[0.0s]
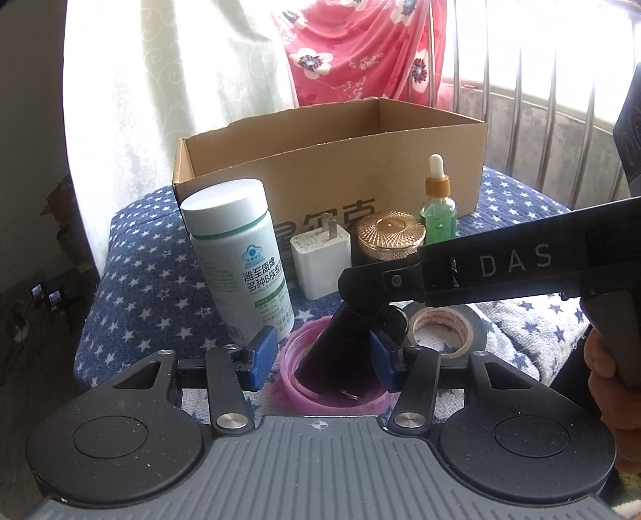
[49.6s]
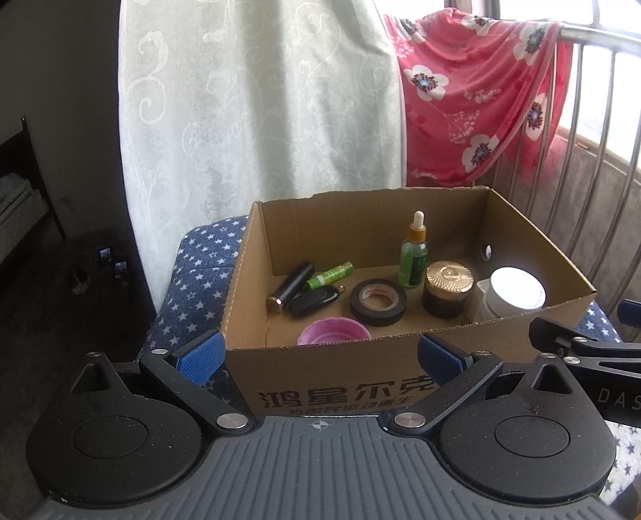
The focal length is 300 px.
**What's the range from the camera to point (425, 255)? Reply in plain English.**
I'd say 34.0cm.

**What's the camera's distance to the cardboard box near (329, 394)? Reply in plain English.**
About 21.2cm from the camera.

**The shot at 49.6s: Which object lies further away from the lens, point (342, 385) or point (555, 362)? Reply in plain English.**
Farther: point (342, 385)

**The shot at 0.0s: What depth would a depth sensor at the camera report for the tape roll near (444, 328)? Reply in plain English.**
It's about 20.0cm away.

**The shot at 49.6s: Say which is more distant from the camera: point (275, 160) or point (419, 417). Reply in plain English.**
My answer is point (275, 160).

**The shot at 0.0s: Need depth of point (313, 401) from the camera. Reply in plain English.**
It's roughly 15.3cm from the lens.

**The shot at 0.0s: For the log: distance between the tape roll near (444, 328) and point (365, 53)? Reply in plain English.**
It's about 139.8cm.

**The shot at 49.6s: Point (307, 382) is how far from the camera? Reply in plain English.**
Point (307, 382) sits about 19.8cm away.

